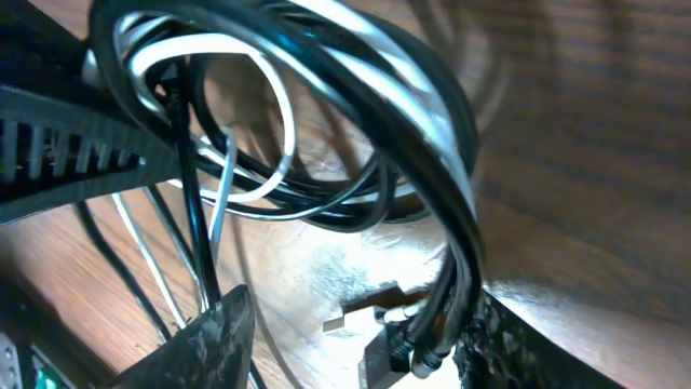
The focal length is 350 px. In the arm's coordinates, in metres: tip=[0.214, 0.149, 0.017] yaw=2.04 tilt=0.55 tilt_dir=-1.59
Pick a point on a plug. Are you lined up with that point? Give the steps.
Plug: at (362, 317)
Spot straight below the gripper: (384, 280)
Error right in the picture ≈ -0.009 m
Error up in the picture ≈ -0.016 m
Picture right, in the arm's axes = (cos(yaw), sin(yaw)) = (cos(2.04), sin(2.04)) = (-0.452, 0.892)
Picture up, in the arm's axes = (-sin(yaw), cos(yaw)) = (-0.892, -0.452)
Move = error right × picture right + error up × picture up = -0.009 × (-0.452, 0.892) + (-0.016) × (-0.892, -0.452) = (0.018, -0.001) m
Target = tip + move = (0.214, 0.149) + (0.018, -0.001) = (0.232, 0.148) m
Length of the move = √(0.018² + (-0.001)²) = 0.018 m
Lined up (within 0.02 m)? 0.018 < 0.02, so yes
